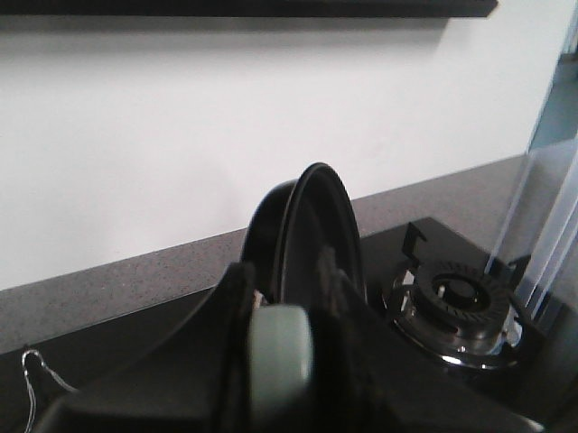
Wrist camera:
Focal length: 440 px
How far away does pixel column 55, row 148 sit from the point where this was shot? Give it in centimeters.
46.6 cm
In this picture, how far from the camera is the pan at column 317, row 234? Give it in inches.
10.3 in
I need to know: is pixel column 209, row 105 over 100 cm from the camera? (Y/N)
N
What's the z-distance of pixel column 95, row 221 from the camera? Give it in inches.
21.0 in
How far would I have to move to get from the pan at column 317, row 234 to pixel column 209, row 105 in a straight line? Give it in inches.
13.0 in
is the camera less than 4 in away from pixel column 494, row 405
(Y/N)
Y
